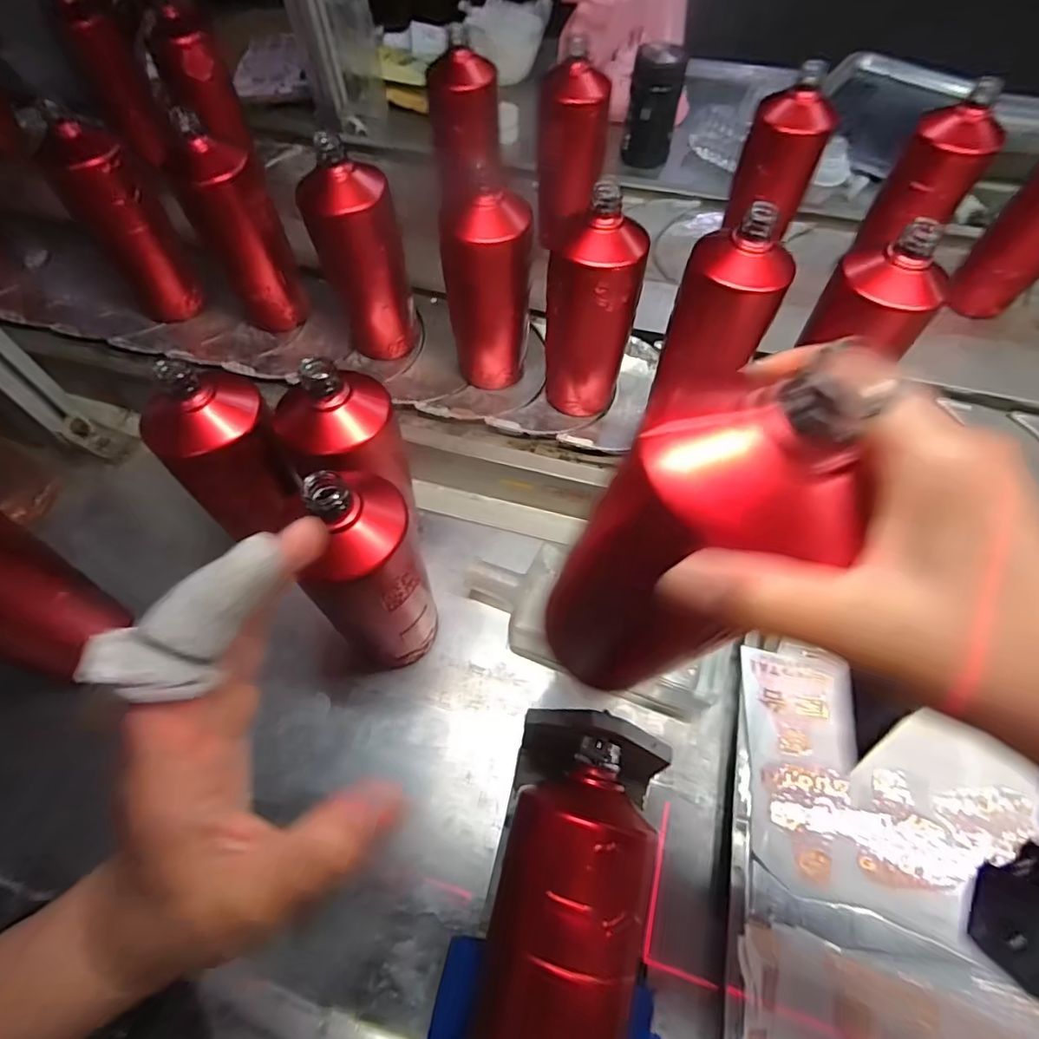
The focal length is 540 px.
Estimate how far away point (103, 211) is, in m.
0.544
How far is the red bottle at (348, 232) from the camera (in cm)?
54.3
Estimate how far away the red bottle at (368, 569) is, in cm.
38.0
